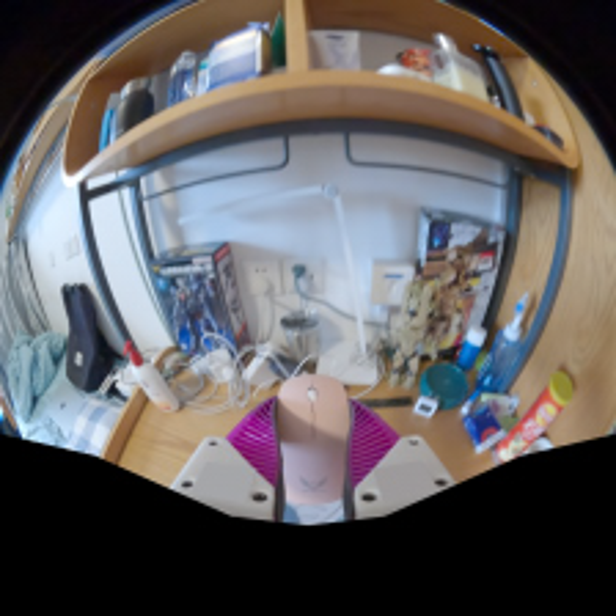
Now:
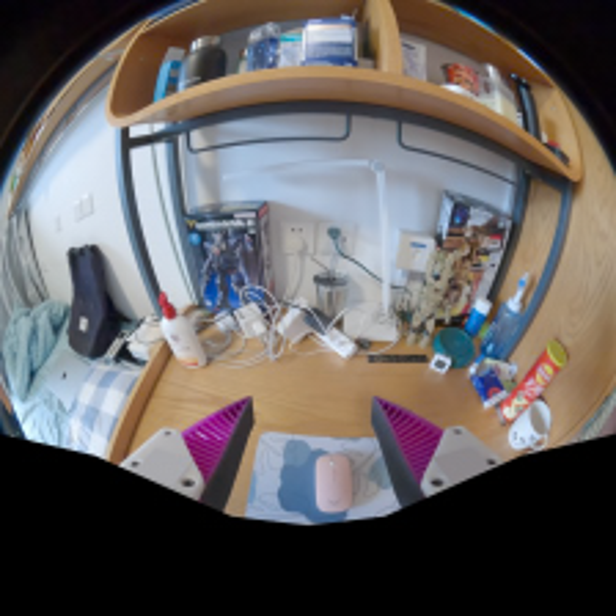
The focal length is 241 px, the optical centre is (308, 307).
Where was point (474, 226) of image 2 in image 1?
[458, 246]
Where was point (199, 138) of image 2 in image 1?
[159, 181]
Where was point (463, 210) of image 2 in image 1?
[443, 228]
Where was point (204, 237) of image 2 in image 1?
[171, 283]
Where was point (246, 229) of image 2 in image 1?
[205, 274]
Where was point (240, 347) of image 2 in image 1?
[212, 393]
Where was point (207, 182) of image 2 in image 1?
[171, 225]
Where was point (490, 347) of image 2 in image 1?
[488, 380]
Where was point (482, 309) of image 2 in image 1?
[475, 340]
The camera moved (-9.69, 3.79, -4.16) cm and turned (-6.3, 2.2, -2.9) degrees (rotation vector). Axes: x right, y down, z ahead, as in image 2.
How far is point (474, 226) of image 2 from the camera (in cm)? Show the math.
Match in image 1: (458, 246)
Lens distortion: too large to triangulate
Depth by eye: about 43.3 cm
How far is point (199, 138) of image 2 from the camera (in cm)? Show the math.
Match in image 1: (159, 181)
Lens distortion: too large to triangulate
Depth by eye: about 43.6 cm
